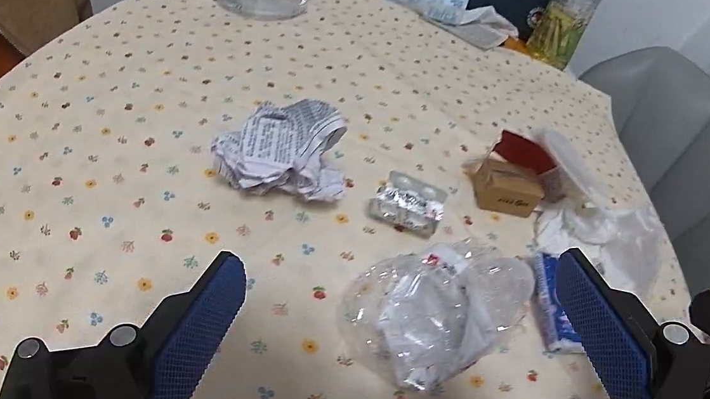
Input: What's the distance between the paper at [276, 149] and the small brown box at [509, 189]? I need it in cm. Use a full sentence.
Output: The paper at [276, 149] and the small brown box at [509, 189] are 16.4 cm apart.
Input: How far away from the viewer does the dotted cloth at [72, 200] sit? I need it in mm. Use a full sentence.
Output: In this image, the depth of the dotted cloth at [72, 200] is roughly 166 mm.
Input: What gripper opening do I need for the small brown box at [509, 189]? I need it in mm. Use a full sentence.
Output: The span of the small brown box at [509, 189] from edge to edge is 37 mm.
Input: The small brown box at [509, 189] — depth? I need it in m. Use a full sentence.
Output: The distance between the lens and the small brown box at [509, 189] is 0.275 m.
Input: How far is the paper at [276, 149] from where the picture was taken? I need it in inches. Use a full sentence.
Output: Seen from the camera, the paper at [276, 149] lies at a depth of 8.4 in.
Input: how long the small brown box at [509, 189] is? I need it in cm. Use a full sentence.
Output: The real-world length of the small brown box at [509, 189] comes to approximately 5.5 cm.
